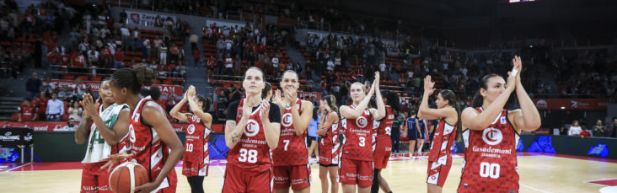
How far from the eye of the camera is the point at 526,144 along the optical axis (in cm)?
1841

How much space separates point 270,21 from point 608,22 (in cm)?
2457

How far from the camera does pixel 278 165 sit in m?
4.65

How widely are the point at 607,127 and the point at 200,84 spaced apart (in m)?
16.7

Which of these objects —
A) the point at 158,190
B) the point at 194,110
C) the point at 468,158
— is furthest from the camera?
the point at 194,110

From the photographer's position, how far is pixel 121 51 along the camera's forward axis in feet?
56.6

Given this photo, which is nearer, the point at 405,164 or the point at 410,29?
the point at 405,164

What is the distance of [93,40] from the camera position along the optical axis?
17261 mm

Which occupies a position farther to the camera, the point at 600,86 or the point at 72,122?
the point at 600,86

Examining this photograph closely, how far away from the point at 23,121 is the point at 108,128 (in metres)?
11.2

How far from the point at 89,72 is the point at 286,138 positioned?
13914 mm

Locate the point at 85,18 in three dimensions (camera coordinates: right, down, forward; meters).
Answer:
(-9.39, -3.30, 18.45)

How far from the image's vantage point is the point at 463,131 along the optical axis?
4.00m

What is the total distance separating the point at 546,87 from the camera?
1087 inches

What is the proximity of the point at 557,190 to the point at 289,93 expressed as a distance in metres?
7.59

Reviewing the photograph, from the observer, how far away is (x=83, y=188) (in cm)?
409

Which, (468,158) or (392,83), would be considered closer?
(468,158)

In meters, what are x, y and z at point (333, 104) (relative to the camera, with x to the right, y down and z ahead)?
(0.38, 0.13, 6.67)

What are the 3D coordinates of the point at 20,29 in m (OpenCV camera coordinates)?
(-11.24, -2.63, 17.07)

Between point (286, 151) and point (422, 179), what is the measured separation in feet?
20.5

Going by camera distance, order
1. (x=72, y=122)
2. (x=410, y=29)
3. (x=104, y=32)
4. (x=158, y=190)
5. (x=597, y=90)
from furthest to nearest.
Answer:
1. (x=410, y=29)
2. (x=597, y=90)
3. (x=104, y=32)
4. (x=72, y=122)
5. (x=158, y=190)

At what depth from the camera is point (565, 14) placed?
33.4m

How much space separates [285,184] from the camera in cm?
473
